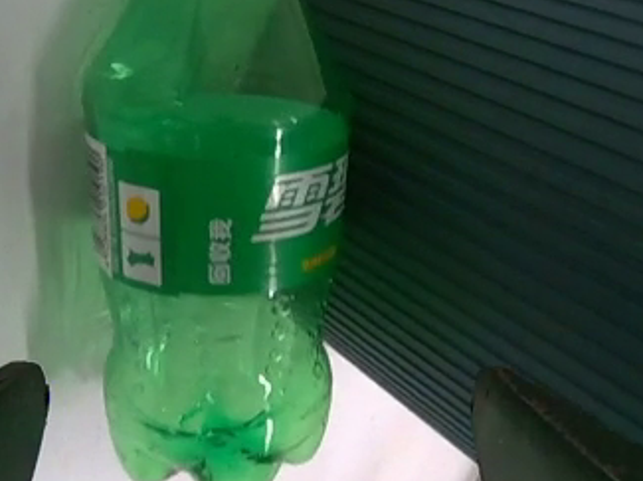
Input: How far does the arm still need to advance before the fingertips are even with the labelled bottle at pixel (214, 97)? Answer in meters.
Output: It's 0.055 m.
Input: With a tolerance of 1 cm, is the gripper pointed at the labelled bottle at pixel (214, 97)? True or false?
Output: False
